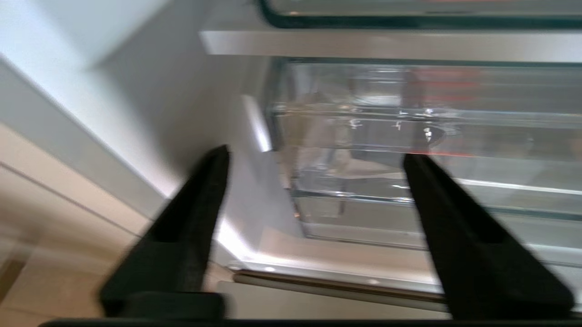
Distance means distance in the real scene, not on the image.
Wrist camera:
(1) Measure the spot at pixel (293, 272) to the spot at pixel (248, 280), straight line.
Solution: 4cm
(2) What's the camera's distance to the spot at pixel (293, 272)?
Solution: 26cm
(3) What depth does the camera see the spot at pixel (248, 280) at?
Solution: 26cm
